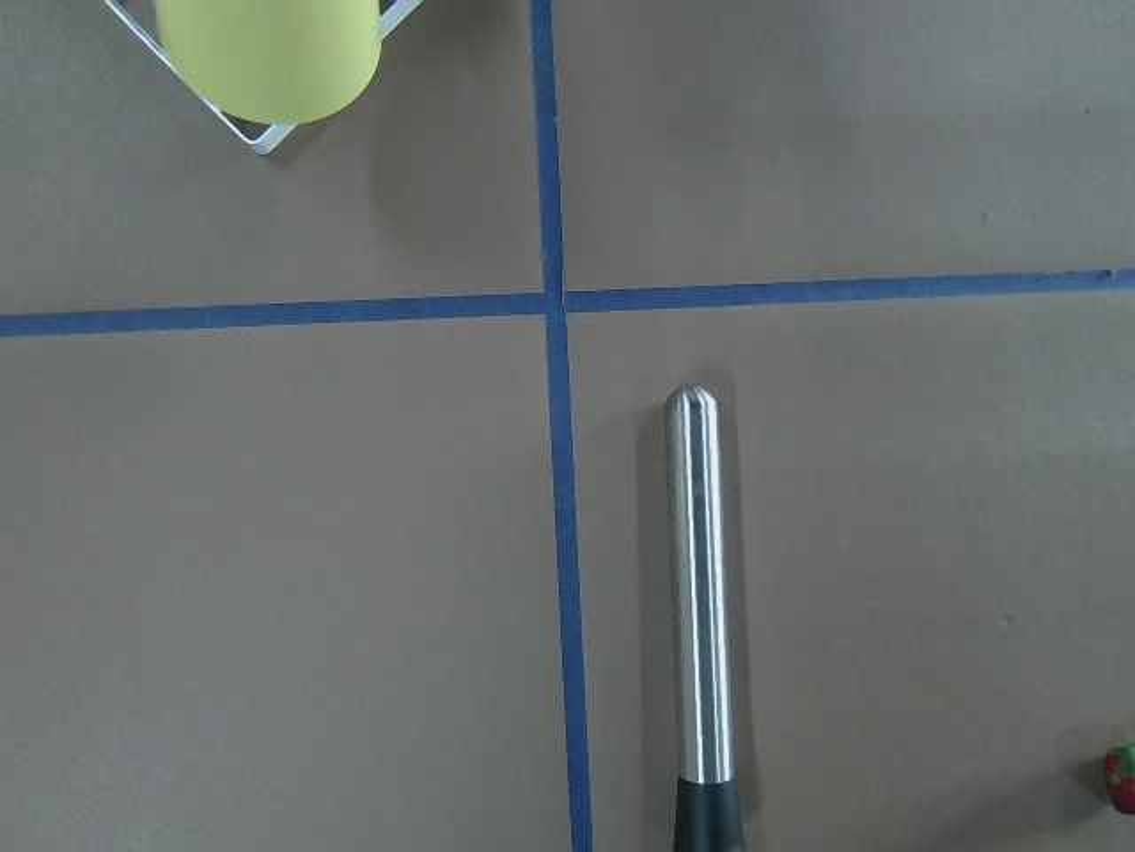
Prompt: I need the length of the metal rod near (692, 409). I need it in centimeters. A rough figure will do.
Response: 17 centimeters

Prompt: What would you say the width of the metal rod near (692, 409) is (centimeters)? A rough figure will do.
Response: 2 centimeters

